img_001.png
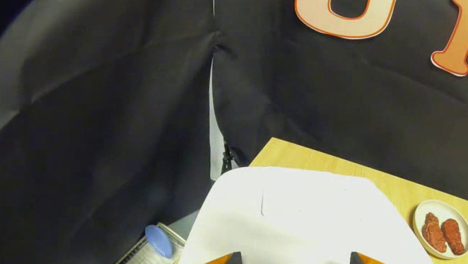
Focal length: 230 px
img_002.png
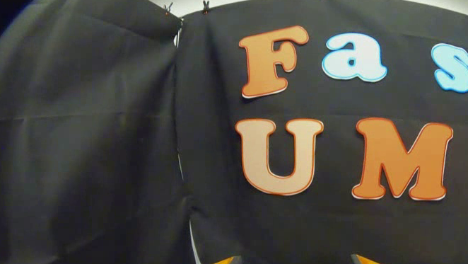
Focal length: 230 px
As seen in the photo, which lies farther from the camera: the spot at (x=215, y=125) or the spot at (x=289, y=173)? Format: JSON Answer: {"estimate": "spot at (x=215, y=125)"}
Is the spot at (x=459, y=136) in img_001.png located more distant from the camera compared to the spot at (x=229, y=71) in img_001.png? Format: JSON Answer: {"estimate": false}
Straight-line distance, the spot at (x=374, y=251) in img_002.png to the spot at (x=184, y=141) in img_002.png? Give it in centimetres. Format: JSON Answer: {"estimate_cm": 95}
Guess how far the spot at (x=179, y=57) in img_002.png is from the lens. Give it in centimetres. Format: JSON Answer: {"estimate_cm": 103}
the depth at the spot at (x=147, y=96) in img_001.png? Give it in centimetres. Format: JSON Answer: {"estimate_cm": 65}
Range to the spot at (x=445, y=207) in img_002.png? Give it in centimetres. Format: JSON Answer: {"estimate_cm": 51}
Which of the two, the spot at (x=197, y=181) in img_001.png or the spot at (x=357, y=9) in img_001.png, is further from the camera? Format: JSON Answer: {"estimate": "spot at (x=197, y=181) in img_001.png"}
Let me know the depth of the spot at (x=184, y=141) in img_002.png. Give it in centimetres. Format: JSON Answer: {"estimate_cm": 99}
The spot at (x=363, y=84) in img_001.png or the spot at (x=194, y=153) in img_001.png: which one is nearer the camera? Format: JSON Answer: {"estimate": "spot at (x=363, y=84) in img_001.png"}
